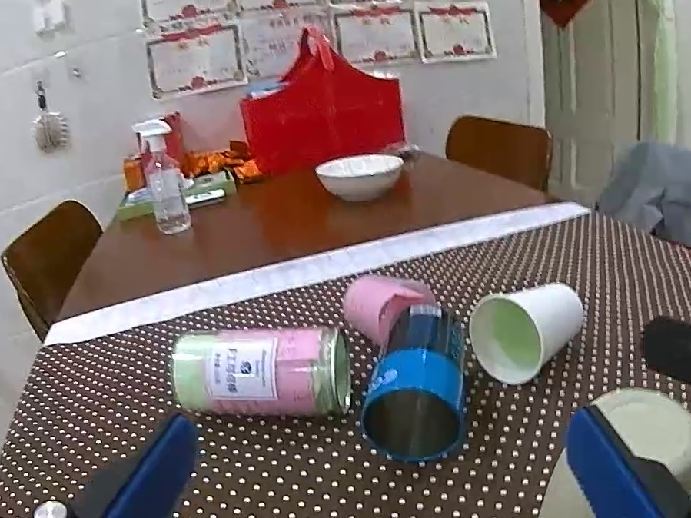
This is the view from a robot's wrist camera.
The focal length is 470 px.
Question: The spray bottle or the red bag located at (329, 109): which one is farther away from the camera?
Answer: the red bag

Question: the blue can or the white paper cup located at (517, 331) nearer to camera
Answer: the blue can

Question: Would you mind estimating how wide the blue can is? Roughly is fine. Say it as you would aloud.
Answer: six centimetres

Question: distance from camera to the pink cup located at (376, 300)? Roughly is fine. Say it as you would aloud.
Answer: forty-one centimetres

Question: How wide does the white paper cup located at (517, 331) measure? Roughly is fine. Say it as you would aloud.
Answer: seven centimetres

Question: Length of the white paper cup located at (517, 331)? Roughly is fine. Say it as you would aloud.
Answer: ten centimetres

